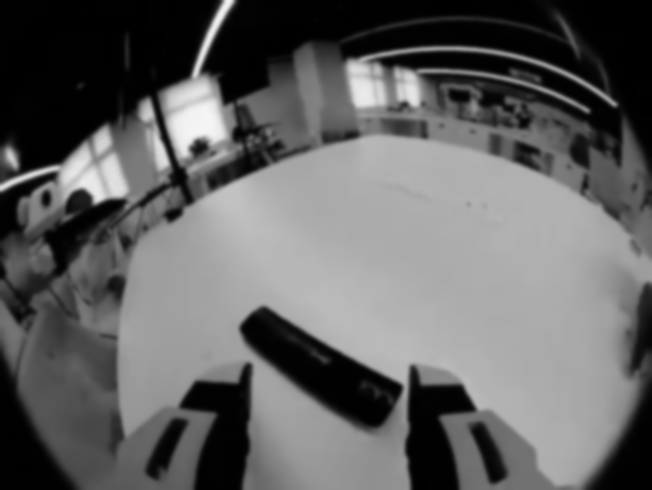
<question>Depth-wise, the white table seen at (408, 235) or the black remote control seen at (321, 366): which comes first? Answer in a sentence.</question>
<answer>In this photo, of the white table seen at (408, 235) and the black remote control seen at (321, 366), the one closer to the camera is the black remote control.</answer>
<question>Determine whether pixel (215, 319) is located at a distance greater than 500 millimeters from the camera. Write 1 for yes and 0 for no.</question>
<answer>0</answer>
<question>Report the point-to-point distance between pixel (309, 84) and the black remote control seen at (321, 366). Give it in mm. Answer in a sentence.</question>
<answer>Pixel (309, 84) and the black remote control seen at (321, 366) sit about 3142 millimeters from each other.</answer>
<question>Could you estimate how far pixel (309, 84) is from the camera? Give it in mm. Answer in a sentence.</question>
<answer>The range from the camera to pixel (309, 84) is 2168 millimeters.</answer>
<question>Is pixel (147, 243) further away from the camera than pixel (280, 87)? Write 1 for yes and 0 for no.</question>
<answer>0</answer>
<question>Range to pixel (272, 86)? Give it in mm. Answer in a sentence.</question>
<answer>The z-distance from the camera to pixel (272, 86) is 2585 millimeters.</answer>
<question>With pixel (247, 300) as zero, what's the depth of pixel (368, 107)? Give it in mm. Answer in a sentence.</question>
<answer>Subtracting the depth of pixel (247, 300) from that of pixel (368, 107) gives 3074 millimeters.</answer>
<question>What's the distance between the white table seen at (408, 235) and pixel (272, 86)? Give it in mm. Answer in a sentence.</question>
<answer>The actual distance between the white table seen at (408, 235) and pixel (272, 86) is close to 3725 millimeters.</answer>
